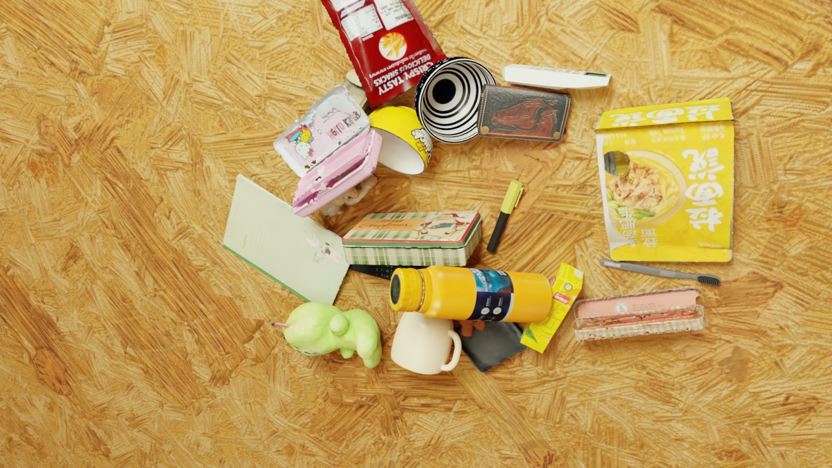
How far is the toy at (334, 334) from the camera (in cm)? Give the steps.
Opposite edges: (273, 324), (382, 347)
Physical size ≈ 20.0 cm
Size in the image = √((382 − 273)² + (347 − 324)²) = 111 px
Focal length ≈ 600 px
Depth = focal length × physical size / size in the image = 600 × 20.0 / 111 = 108.1 cm
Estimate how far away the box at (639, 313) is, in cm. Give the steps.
Opposite edges: (573, 322), (704, 307)
Physical size ≈ 19.4 cm
Size in the image = √((704 − 573)² + (322 − 307)²) = 132 px
Depth = focal length × physical size / size in the image = 600 × 19.4 / 132 = 88.2 cm
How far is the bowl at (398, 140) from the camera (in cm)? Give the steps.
Opposite edges: (401, 105), (401, 173)
Physical size ≈ 10.2 cm
Size in the image = 173 − 105 = 68 px
Depth = focal length × physical size / size in the image = 600 × 10.2 / 68 = 90.0 cm
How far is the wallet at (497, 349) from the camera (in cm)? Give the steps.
Opposite edges: (467, 356), (519, 327)
Physical size ≈ 10.0 cm
Size in the image = √((519 − 467)² + (356 − 327)²) = 60 px
Depth = focal length × physical size / size in the image = 600 × 10.0 / 60 = 100.0 cm
